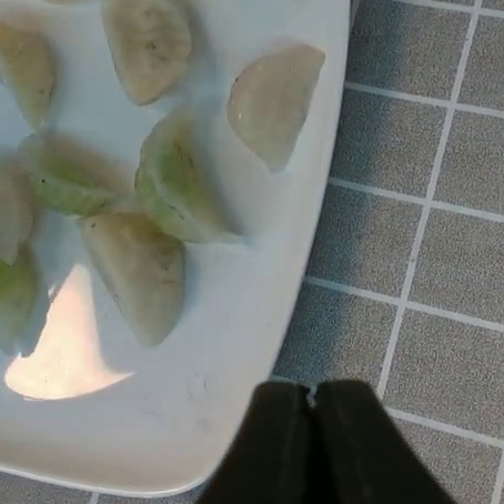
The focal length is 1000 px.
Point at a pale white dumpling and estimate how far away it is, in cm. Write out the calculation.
Location: (273, 88)
Edge pixels: (252, 151), (286, 49)
Span in pixels = √((286 - 252)² + (151 - 49)²) = 108 px
Real span ≈ 4.0 cm
Depth = focal length × real span / span in pixels = 1000 × 4.0 / 108 = 37.0 cm
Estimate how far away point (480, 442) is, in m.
0.34
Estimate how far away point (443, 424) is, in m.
0.34
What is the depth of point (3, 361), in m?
0.39
